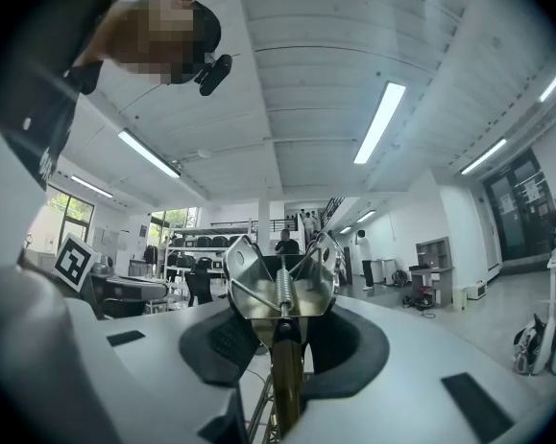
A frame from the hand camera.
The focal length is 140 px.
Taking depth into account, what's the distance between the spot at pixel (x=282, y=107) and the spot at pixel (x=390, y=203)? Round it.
387cm
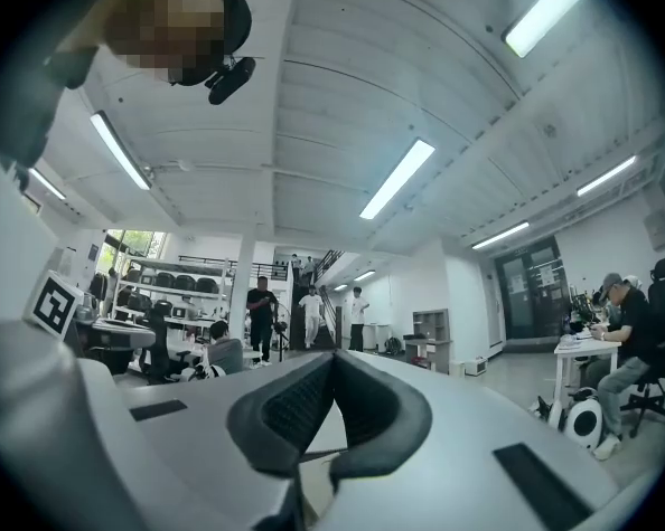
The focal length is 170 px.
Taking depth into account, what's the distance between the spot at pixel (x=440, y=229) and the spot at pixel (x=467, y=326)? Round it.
201cm
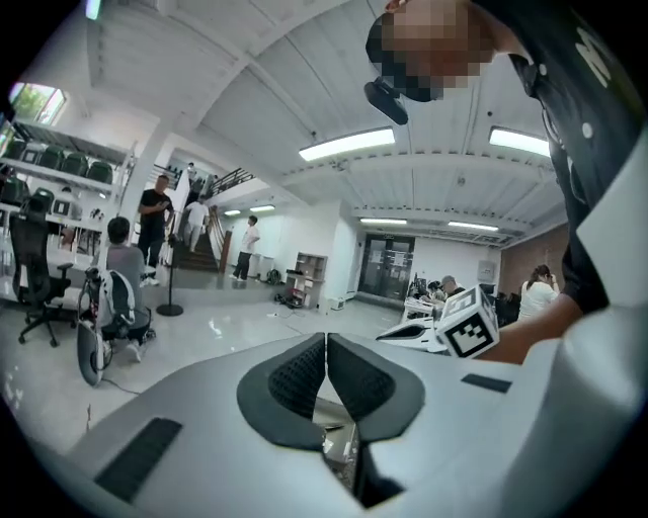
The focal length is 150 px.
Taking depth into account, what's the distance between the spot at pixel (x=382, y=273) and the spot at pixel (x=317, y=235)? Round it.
274cm
